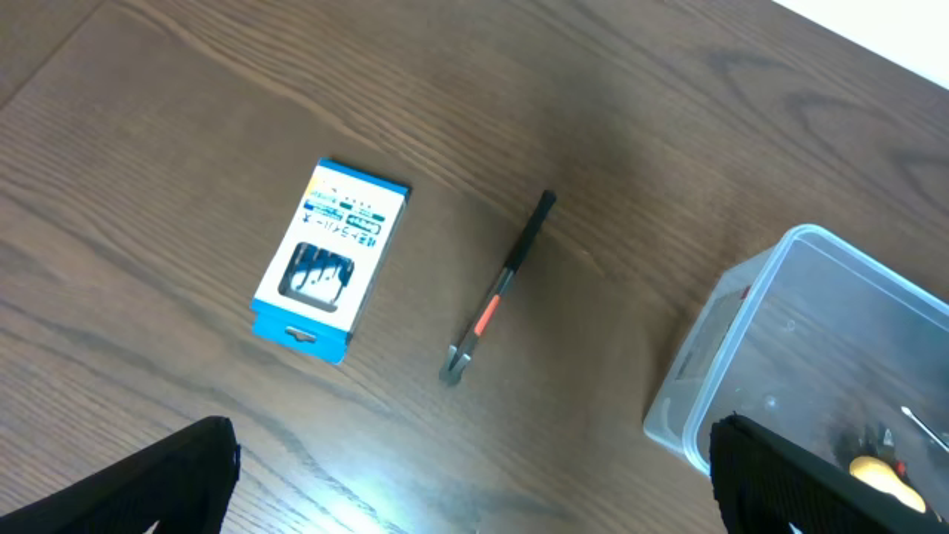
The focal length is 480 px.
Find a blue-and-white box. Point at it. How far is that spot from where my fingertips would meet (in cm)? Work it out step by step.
Where the fingertips would meet: at (471, 437), depth ≈ 9.5 cm
Blue-and-white box: at (312, 297), depth ≈ 37.2 cm
Forward = object depth - fingertip depth = 37.2 - 9.5 = 27.7 cm
Right of the fingertips ≈ -12.6 cm
Down from the fingertips ≈ -1.0 cm
Total distance = sqrt(forward^2 + right^2 + down^2) = sqrt(27.7^2 + (-12.6)^2 + (-1.0)^2) = 30.4 cm
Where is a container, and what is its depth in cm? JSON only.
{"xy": [816, 349], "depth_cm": 41.0}
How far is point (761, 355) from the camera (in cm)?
40.6
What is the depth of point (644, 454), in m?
0.38
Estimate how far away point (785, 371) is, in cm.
40.4
